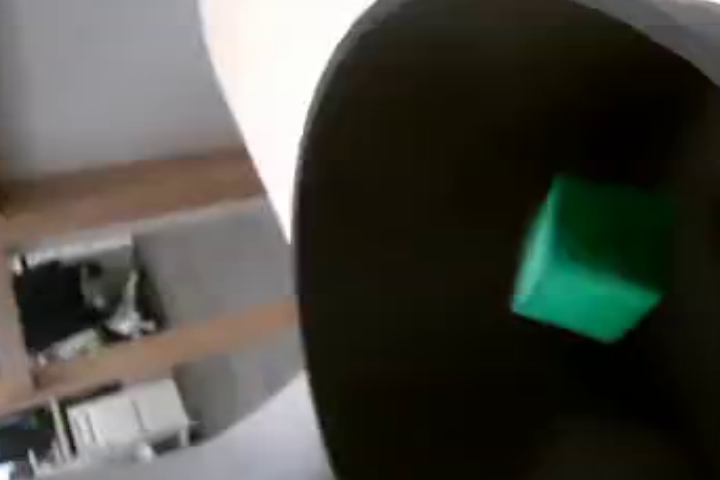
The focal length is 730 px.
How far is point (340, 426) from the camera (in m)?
0.193
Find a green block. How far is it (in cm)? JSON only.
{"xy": [596, 249], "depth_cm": 16.8}
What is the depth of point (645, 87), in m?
0.161
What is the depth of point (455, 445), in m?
0.201
